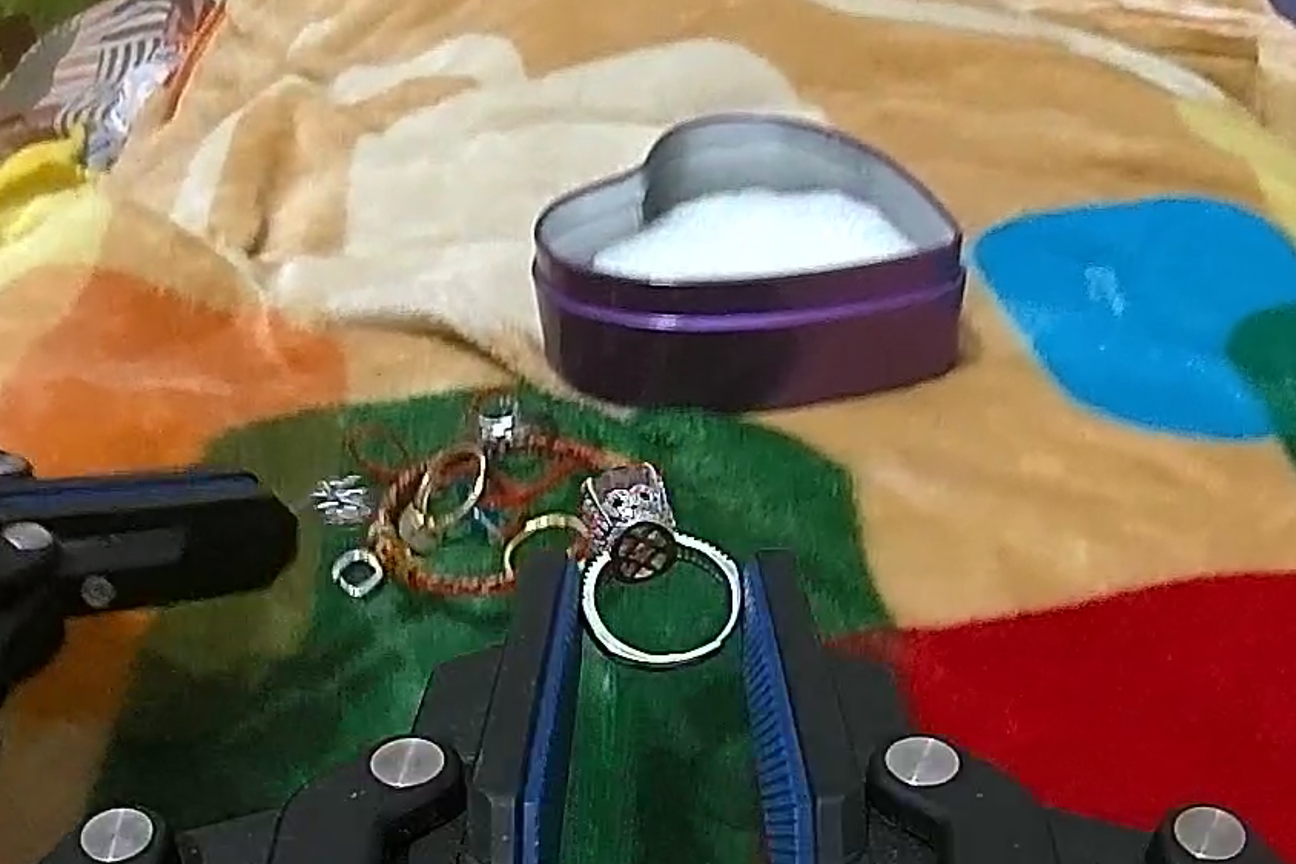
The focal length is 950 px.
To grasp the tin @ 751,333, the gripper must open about 3.9 in.
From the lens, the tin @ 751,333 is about 8.0 in away.
